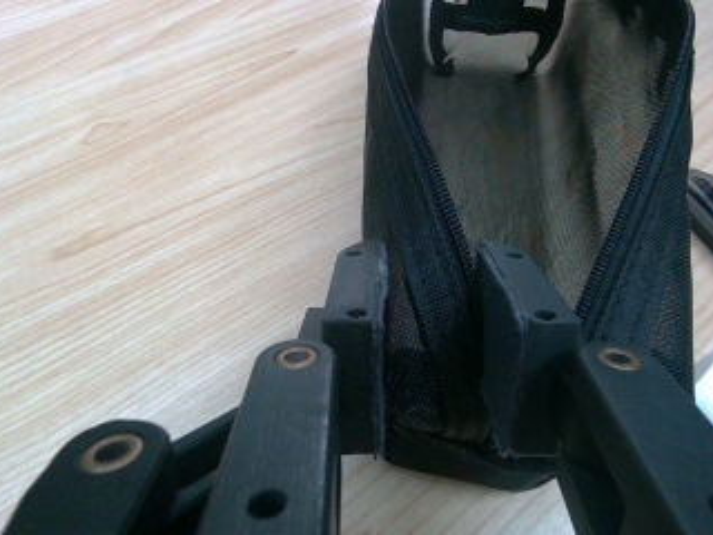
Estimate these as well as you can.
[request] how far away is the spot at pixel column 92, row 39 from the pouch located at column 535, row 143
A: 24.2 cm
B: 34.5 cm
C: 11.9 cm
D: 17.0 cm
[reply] A
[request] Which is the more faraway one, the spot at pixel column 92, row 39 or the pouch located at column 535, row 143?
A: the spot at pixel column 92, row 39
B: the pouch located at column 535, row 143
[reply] A
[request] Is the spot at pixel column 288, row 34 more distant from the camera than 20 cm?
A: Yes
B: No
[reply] A
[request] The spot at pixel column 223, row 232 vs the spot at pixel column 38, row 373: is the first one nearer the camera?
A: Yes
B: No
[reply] B
